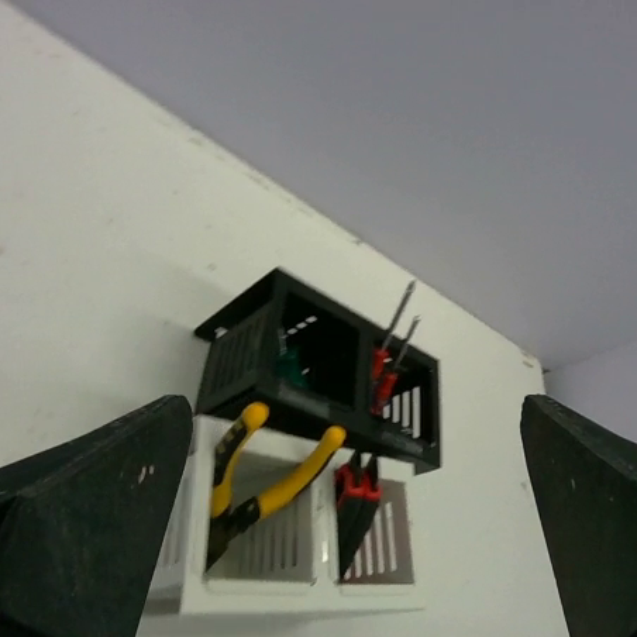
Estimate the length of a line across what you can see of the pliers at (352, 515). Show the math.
Actual size ≈ 2.5 cm
Opposite edges: (337, 515), (374, 515)
Size in pixels = 374 − 337 = 37 px
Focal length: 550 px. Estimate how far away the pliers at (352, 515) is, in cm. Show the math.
Depth = focal length × actual size / size in pixels = 550 × 2.5 / 37 = 37.2 cm
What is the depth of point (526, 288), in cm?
80.7
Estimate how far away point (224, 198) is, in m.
0.582
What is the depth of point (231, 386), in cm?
39.0
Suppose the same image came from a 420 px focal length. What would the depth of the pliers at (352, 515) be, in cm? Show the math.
Depth = focal length × actual size / size in pixels = 420 × 2.5 / 37 = 28.4 cm
